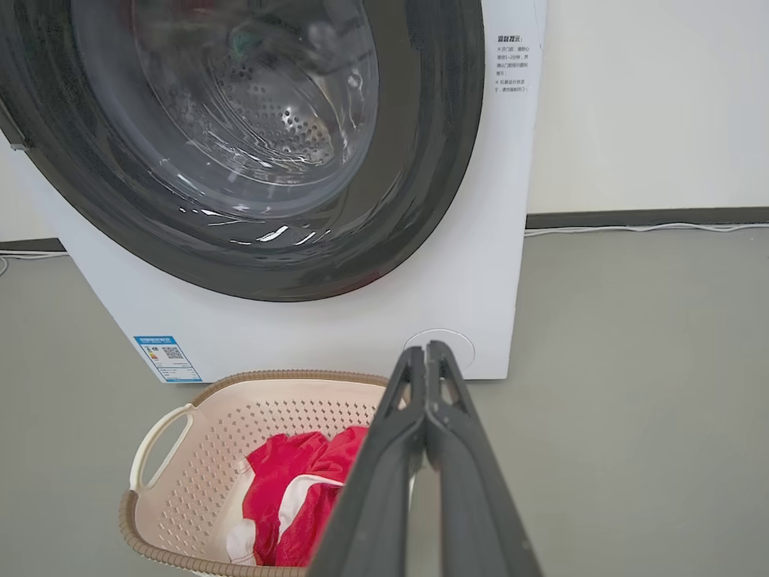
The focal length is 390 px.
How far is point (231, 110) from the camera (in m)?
0.43
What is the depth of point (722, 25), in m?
0.70
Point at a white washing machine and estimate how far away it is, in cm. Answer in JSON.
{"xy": [275, 143], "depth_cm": 44.3}
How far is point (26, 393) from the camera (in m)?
0.72
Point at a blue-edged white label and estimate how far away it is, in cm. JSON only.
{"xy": [161, 349], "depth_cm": 61.9}
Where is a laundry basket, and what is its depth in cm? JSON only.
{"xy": [257, 405], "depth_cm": 53.9}
